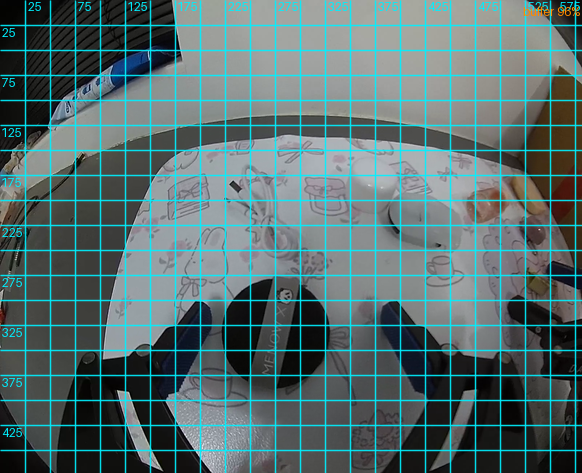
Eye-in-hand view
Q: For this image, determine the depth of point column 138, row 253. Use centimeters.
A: 13.3 cm
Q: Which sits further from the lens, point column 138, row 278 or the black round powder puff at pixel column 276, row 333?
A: point column 138, row 278
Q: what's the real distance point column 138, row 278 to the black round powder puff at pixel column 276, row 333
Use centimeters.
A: 10.5 cm
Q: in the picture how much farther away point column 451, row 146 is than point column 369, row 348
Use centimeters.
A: 10.5 cm
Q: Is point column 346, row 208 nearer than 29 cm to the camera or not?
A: yep
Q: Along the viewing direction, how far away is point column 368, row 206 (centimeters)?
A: 14.6 cm
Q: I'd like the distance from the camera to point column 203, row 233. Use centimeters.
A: 14.2 cm
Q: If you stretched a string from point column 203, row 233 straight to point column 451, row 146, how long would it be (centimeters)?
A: 28.6 cm
